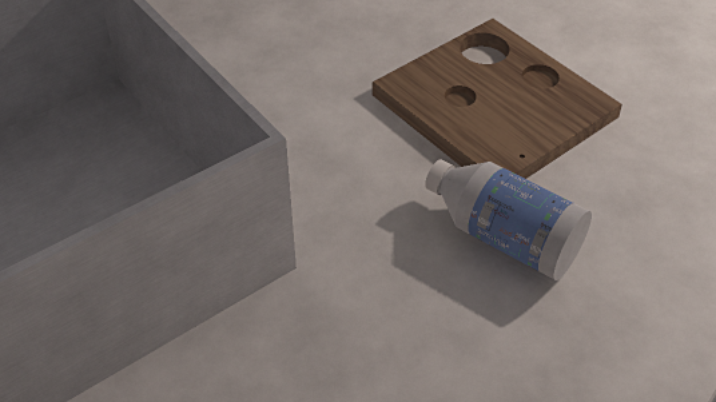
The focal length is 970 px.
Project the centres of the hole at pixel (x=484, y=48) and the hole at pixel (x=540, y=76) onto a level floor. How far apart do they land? 7.2cm.
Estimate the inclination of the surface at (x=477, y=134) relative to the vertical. 90°.
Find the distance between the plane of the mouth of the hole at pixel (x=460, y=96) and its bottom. 0.9cm.
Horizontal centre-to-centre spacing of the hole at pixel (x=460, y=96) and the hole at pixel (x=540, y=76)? 9.2cm.
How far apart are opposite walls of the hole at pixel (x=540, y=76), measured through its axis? 3.9cm.
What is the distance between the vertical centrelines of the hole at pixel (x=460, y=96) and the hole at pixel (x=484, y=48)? 8.4cm.
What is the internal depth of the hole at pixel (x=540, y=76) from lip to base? 0.8cm.
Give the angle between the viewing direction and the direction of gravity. 43°.
